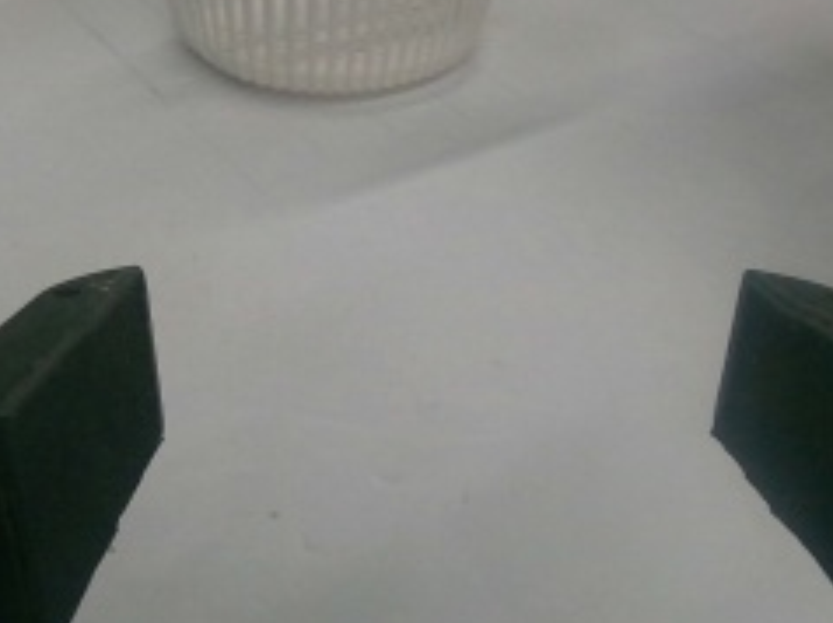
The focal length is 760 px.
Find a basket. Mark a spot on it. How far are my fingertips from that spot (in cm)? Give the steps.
Where the fingertips would meet: at (436, 331), depth ≈ 10.8 cm
Basket: at (316, 19), depth ≈ 25.8 cm
Ahead = object depth - fingertip depth = 25.8 - 10.8 = 15.0 cm
Right of the fingertips ≈ -3.4 cm
Down from the fingertips ≈ -11.3 cm
Straight-line distance = √(ahead² + right² + down²) = √(15.0² + (-3.4)² + (-11.3)²) = 19.1 cm
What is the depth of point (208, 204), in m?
0.236
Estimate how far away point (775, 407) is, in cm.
9.4
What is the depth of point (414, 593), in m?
0.158
